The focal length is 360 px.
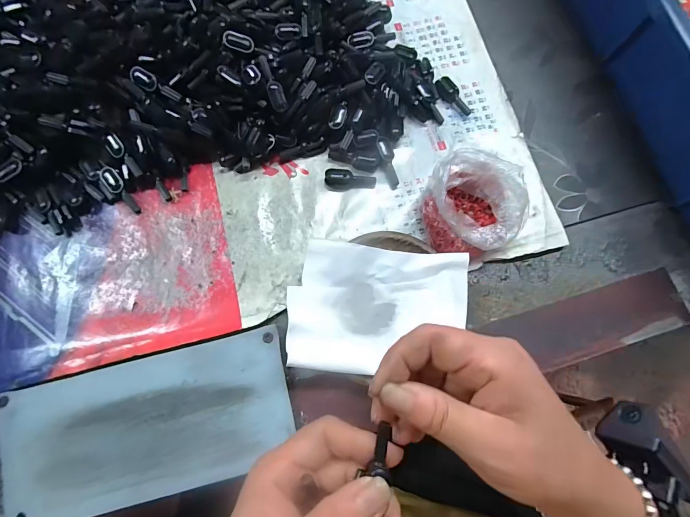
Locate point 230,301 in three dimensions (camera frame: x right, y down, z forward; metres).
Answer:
(-0.090, 0.034, 0.281)

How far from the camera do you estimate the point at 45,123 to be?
27.4 centimetres

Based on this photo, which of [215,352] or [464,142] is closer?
[215,352]

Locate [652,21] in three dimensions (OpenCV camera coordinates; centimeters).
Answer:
(24.4, -18.8, 28.3)

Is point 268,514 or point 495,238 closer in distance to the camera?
point 268,514

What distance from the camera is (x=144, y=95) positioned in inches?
11.07

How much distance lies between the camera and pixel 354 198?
305mm

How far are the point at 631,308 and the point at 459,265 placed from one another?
0.154m

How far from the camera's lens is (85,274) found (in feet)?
0.934

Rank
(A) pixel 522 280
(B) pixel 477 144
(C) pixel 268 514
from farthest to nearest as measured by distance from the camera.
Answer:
(B) pixel 477 144 > (A) pixel 522 280 > (C) pixel 268 514

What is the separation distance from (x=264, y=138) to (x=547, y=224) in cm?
24.9

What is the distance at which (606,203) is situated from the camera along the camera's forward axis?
314 mm

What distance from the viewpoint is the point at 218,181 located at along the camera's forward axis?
30.6 cm

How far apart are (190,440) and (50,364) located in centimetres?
11.9

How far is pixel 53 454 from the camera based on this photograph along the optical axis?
24.6 centimetres

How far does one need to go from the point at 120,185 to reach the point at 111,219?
0.029 meters

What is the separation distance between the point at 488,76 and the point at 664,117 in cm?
14.8

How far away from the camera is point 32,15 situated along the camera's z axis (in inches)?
11.52

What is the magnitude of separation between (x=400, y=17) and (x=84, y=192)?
33.4cm

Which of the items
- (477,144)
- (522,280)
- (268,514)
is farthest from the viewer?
(477,144)

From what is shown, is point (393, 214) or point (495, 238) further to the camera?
point (393, 214)

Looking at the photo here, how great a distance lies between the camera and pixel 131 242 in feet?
0.951

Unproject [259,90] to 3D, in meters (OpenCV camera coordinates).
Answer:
(-0.066, -0.131, 0.279)
